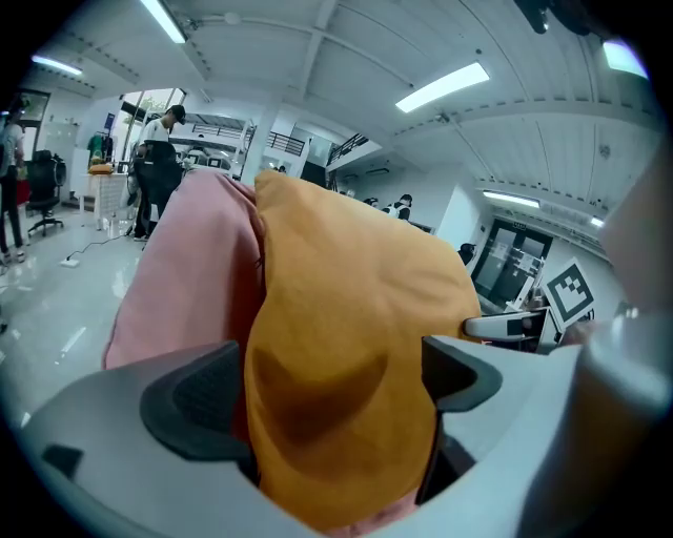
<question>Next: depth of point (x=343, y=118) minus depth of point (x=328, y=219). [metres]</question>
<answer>Roughly 2.25 m farther from the camera.</answer>
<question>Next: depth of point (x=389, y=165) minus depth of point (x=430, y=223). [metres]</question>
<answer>Roughly 1.15 m farther from the camera.</answer>
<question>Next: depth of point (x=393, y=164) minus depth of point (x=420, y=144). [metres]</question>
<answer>Roughly 1.56 m farther from the camera.</answer>
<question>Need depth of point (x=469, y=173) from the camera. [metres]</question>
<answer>Point (x=469, y=173) sits about 2.65 m away.</answer>
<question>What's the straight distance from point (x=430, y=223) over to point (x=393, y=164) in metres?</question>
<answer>I get 2.31 m.</answer>
